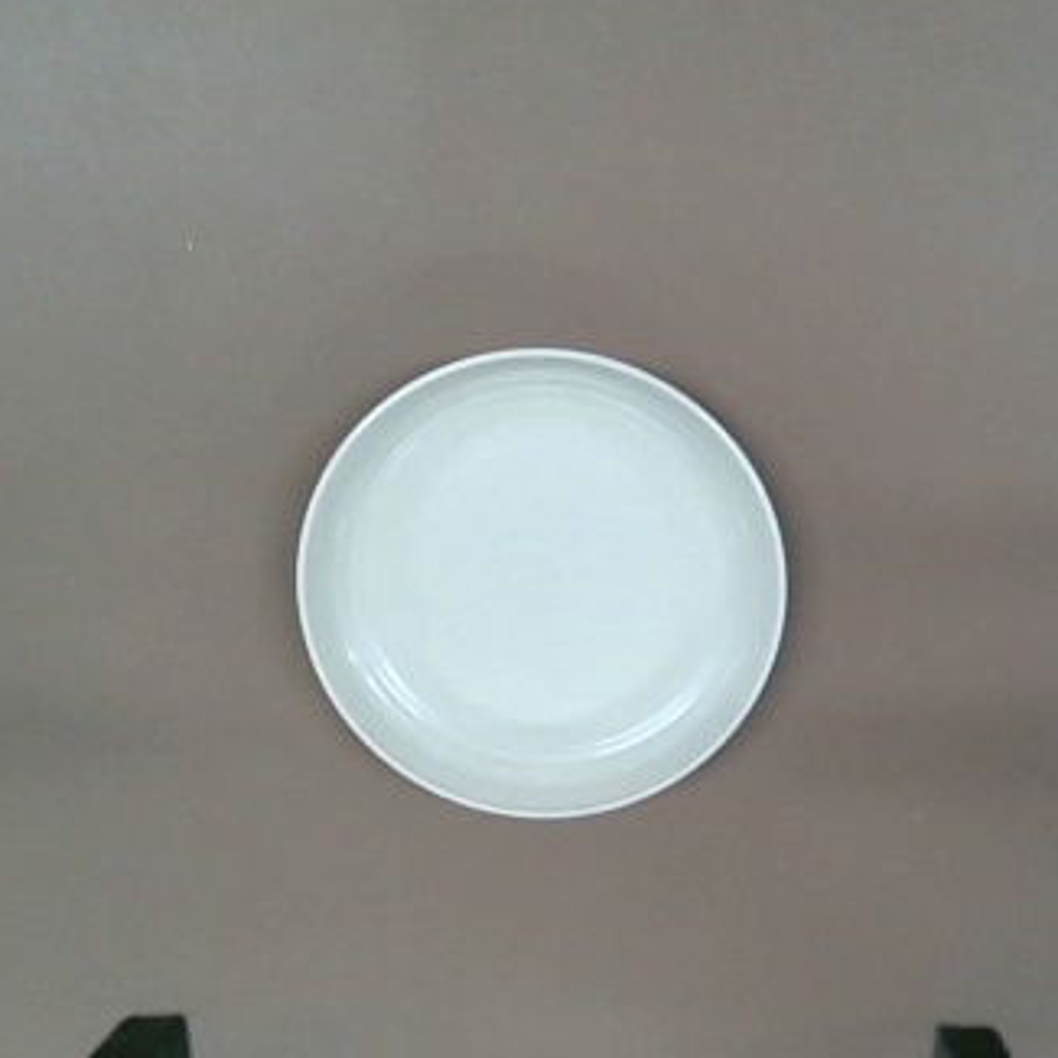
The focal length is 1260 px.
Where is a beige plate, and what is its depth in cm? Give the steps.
Location: (542, 581)
Opposite edges: (371, 412), (712, 753)
Apparent size = √((712 - 371)² + (753 - 412)²) = 482 px
Real size ≈ 19.9 cm
Distance from the camera = focal length · real size / apparent size = 1260 · 19.9 / 482 = 52.0 cm
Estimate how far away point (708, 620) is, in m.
0.535
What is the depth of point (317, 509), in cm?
50.6
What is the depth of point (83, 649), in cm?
54.4
